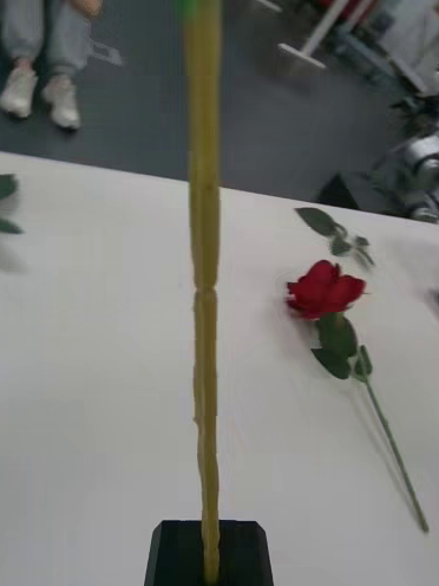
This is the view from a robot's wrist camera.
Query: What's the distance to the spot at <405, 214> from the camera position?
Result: 2.55 m
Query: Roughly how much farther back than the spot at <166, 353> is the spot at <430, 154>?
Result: 1.77 m
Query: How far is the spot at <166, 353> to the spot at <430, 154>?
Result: 2.18 m
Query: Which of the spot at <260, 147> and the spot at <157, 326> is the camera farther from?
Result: The spot at <260, 147>
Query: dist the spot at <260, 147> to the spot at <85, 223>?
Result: 2.40 m
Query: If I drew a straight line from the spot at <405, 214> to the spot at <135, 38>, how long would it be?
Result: 1.83 m
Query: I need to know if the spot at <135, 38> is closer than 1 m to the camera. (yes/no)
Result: No
